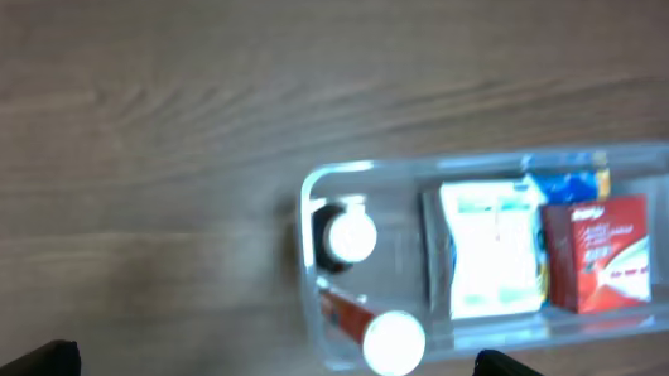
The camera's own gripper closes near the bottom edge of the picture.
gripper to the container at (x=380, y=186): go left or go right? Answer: right
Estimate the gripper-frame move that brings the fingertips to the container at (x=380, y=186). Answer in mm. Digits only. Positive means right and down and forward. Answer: (95, 64, 276)
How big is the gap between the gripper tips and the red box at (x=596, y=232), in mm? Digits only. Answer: 331
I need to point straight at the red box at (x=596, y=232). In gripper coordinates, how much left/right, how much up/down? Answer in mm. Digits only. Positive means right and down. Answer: (248, 75)
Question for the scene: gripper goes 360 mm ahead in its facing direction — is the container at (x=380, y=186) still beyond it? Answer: No.
